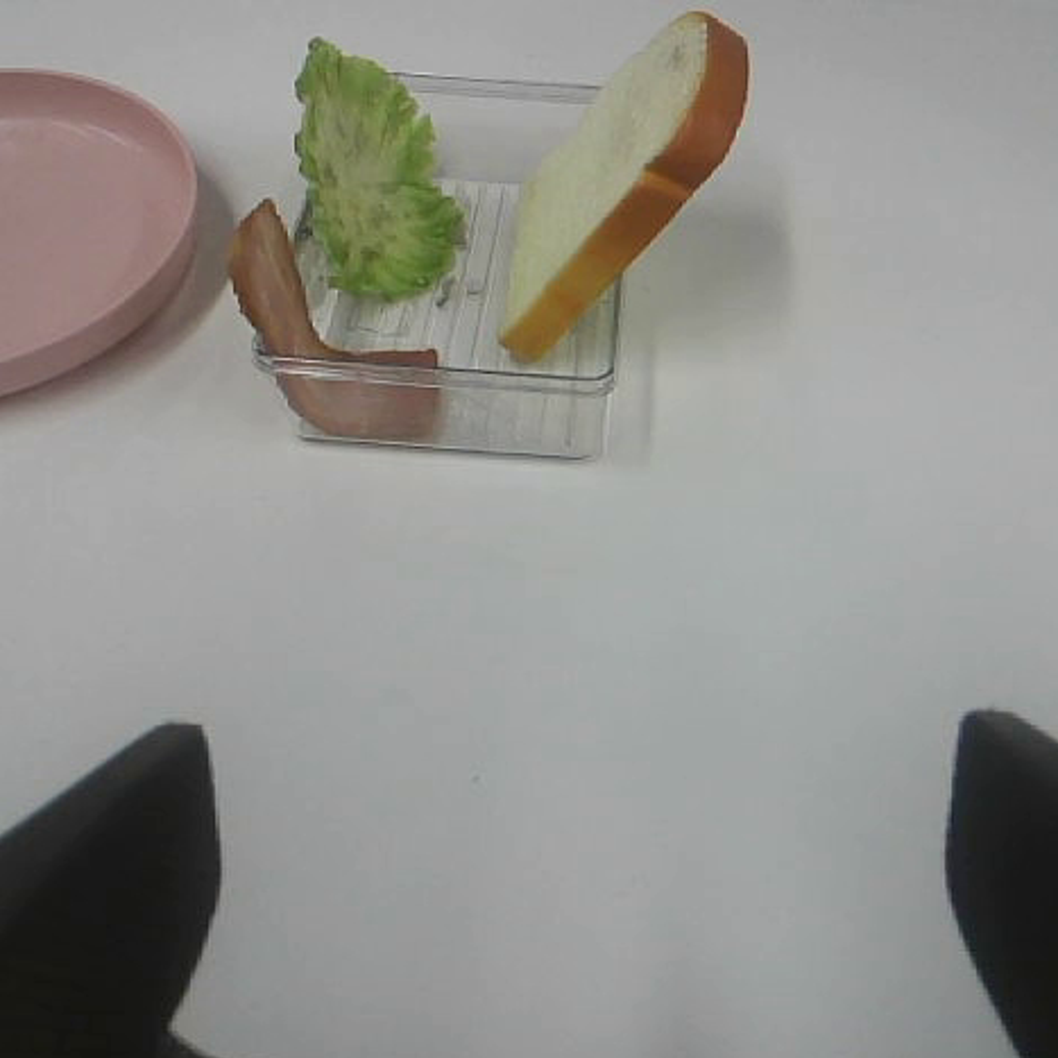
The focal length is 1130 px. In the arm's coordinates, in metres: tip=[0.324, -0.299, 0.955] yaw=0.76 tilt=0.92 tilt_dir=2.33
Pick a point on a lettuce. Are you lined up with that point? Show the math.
Lettuce: at (377, 171)
Where the gripper would land, going straight down: (553, 1050)
Gap right in the image ≈ -0.080 m
Gap up in the image ≈ 0.354 m
Image right, in the arm's axes = (cos(yaw), sin(yaw)) = (cos(0.76), sin(0.76)) = (0.725, 0.689)
Image up, in the arm's axes = (-sin(yaw), cos(yaw)) = (-0.689, 0.725)
Move = gap right · image right + gap up · image up = -0.080 · (0.725, 0.689) + 0.354 · (-0.689, 0.725) = (-0.302, 0.202) m
New position = tip + move = (0.324, -0.299) + (-0.302, 0.202) = (0.022, -0.097) m
Distance to move = √((-0.302)² + 0.202²) = 0.363 m
Lined up (within 0.02 m)? 0.363 ≥ 0.02, so no
